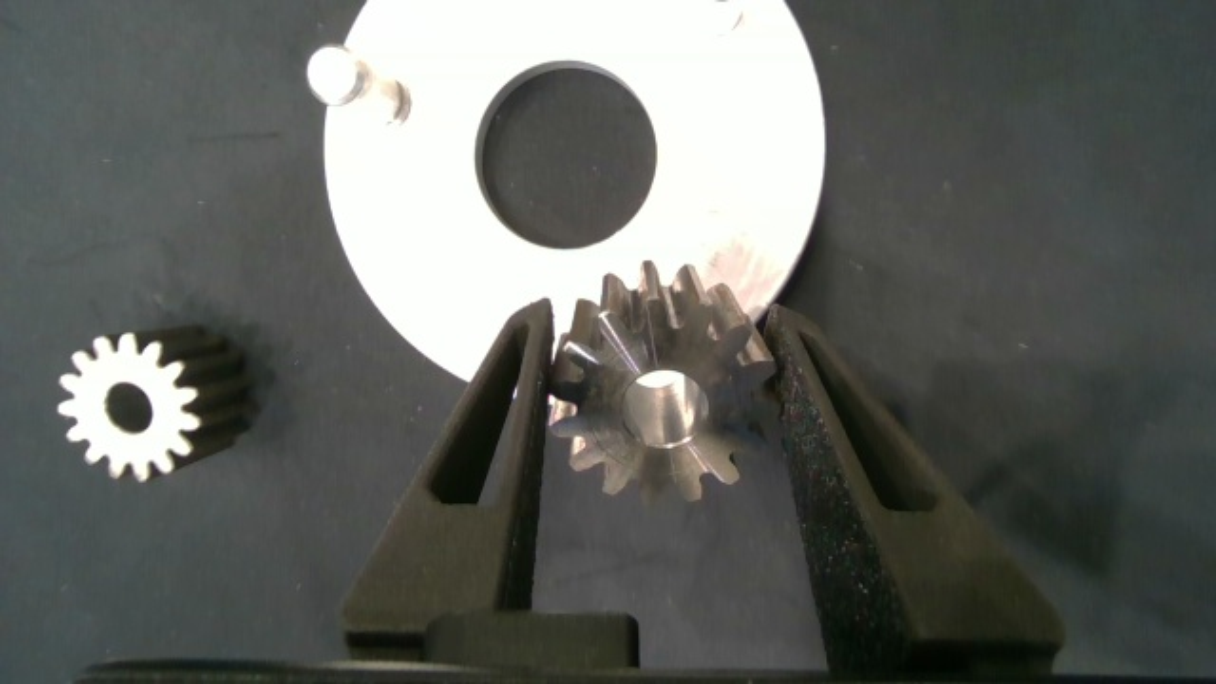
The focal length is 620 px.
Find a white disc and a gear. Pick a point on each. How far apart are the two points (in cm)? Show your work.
White disc: pixel (707, 57), depth ≈ 15.9 cm
Gear: pixel (665, 363), depth ≈ 10.8 cm
Offset across the image ≈ 7.9 cm
Depth offset = 15.9 − 10.8 = 5.1 cm
Distance = √(offset across the image² + depth offset²) = √(7.9² + 5.1²) = 9.4 cm
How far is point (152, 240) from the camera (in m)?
0.19
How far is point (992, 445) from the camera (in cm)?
17.5
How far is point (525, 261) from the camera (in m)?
0.17
